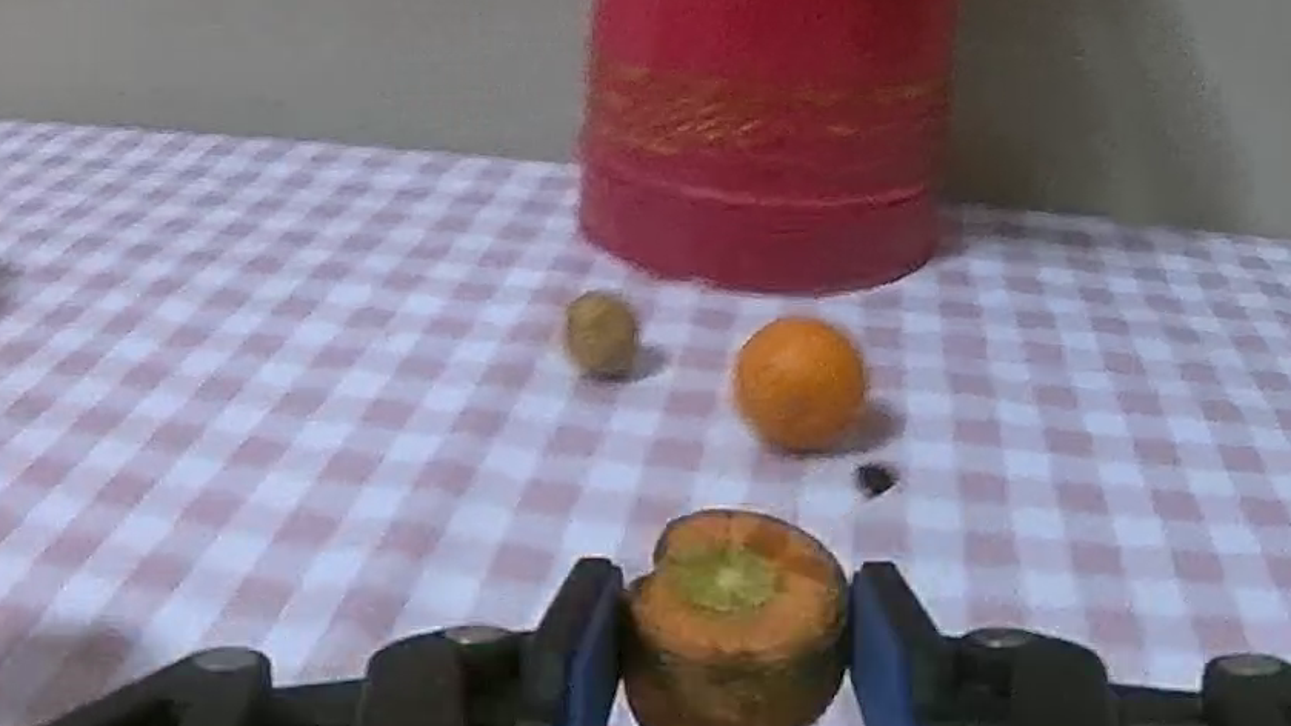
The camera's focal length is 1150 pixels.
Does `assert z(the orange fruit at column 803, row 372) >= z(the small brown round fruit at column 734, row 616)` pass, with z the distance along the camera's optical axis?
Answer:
yes
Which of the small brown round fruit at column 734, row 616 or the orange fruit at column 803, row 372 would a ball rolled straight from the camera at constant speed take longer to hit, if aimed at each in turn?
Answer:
the orange fruit
